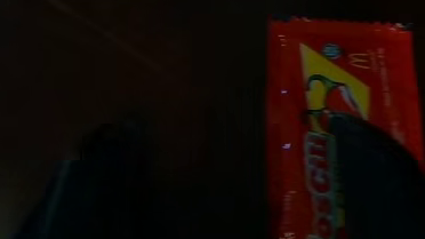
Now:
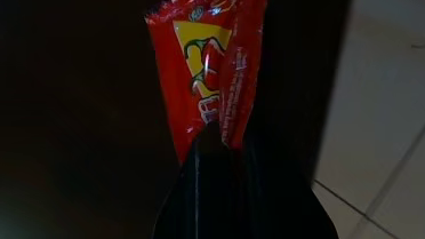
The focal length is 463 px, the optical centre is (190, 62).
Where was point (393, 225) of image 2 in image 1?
out of view
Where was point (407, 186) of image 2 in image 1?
hidden
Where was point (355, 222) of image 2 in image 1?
hidden
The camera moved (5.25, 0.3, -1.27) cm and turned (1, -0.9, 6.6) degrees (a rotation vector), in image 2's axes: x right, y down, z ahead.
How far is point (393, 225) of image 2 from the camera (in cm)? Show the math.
Same point in image 1: out of view, so can't triangulate
Estimated depth ~ 78.1 cm
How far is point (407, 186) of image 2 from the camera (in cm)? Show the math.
Same point in image 1: hidden, so can't triangulate
Estimated depth ~ 79.8 cm
